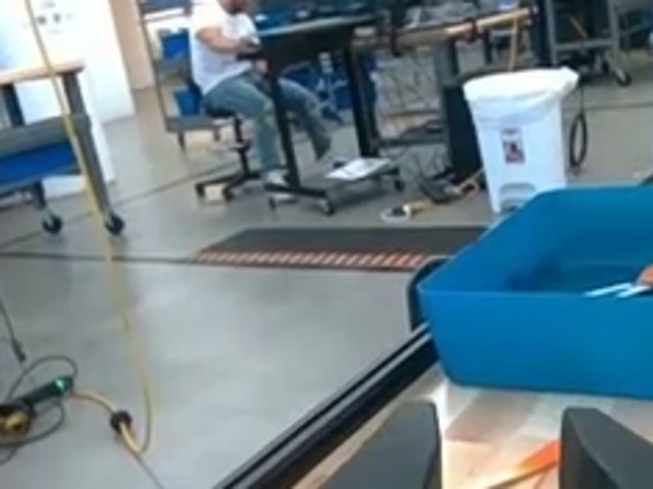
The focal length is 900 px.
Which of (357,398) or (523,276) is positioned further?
(523,276)

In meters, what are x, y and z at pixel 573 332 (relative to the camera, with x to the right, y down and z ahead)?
(0.145, 0.051, 0.515)

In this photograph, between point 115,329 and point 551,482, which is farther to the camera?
point 115,329

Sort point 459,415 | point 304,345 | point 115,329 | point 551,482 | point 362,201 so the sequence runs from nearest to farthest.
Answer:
point 551,482, point 459,415, point 304,345, point 115,329, point 362,201

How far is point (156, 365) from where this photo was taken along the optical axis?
3.231 metres

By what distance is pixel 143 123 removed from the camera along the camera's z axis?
6.044 m

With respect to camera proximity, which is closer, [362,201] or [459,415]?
[459,415]

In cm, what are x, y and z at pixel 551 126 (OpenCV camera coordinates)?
(96.5, -50.1, 378.8)

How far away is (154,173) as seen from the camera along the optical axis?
5.976m

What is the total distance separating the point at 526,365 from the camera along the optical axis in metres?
0.542

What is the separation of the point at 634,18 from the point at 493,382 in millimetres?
5497

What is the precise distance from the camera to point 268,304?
363.1 centimetres

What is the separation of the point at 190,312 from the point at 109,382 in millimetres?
632

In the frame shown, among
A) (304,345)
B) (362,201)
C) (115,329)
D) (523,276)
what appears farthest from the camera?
(362,201)

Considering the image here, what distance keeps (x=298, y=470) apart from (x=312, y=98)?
4.755m

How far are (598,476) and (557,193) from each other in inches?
27.55

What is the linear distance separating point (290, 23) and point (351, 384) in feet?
14.741

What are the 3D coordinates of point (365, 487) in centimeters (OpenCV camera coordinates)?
(0.4, 2.2, 8.0)

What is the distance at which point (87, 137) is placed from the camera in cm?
537.9

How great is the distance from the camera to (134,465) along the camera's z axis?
2.528 meters

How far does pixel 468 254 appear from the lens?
64.0 cm

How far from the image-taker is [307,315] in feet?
11.265

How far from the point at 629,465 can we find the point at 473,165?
486.5 centimetres
